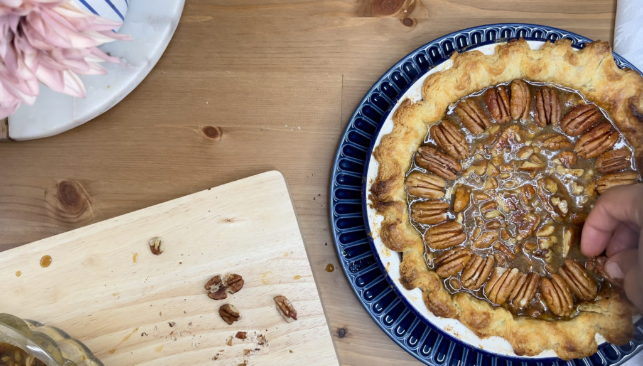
> what depth is the pecan half located at [437, 162] at
In cm, please. Digits only.
44.5
> Estimate depth: the surface at [390, 40]. In cm, please. Digits only.
49.2
> So how far away from us is the surface at [606, 226] in this picture (cm)? Digits only.
42.0
